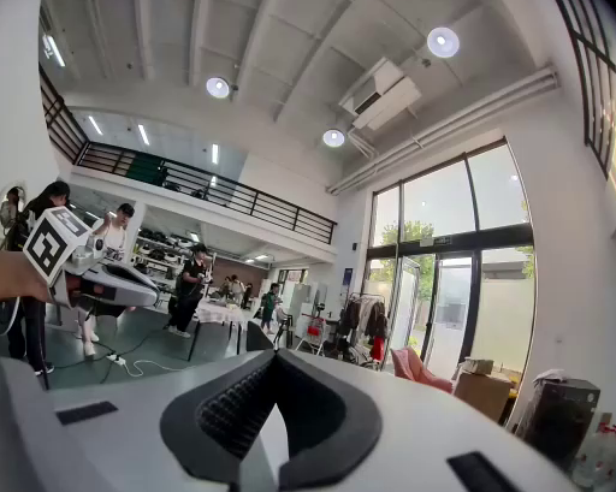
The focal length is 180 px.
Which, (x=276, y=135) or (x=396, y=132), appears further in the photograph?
(x=276, y=135)

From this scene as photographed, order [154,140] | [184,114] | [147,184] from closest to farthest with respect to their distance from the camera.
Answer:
[147,184], [184,114], [154,140]

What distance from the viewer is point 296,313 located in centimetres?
551.7

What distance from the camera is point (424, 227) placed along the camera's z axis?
3.704 m

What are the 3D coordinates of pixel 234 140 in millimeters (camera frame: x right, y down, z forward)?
(-2082, -3185, 4750)

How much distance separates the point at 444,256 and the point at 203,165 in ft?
26.649

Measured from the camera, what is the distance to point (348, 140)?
17.134 feet

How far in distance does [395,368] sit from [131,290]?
223.2 cm

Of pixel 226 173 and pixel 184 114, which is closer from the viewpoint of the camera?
pixel 184 114

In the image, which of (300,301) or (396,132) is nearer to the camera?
(396,132)

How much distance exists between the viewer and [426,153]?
3649 mm

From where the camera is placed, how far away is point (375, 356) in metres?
3.169

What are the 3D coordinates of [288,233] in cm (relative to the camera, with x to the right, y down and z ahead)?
(-52.8, -33.0, 489.2)

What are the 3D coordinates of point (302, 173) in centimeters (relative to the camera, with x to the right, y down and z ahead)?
(-13.6, -229.0, 564.8)

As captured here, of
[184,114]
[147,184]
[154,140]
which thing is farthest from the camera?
[154,140]

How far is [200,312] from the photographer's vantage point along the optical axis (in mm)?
1974

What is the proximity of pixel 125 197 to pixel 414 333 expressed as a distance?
6.699 meters

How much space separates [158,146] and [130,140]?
1.195 metres

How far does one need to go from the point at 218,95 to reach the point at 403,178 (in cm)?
484.4

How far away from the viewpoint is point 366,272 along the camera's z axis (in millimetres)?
4696

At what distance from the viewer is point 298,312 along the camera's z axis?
5473 mm

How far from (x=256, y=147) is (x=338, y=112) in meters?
2.517

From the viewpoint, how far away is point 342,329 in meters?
4.068
